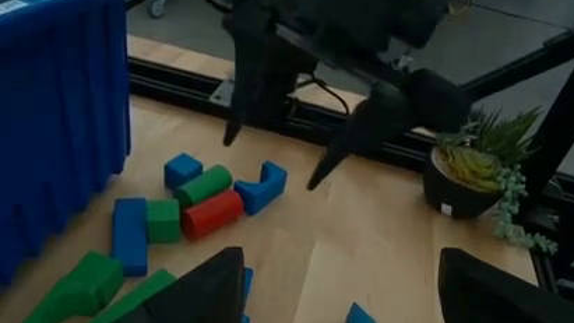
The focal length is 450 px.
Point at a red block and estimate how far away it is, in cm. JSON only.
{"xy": [215, 213], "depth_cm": 44.8}
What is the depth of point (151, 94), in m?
0.639
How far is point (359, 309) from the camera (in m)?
0.397
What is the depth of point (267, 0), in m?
0.269
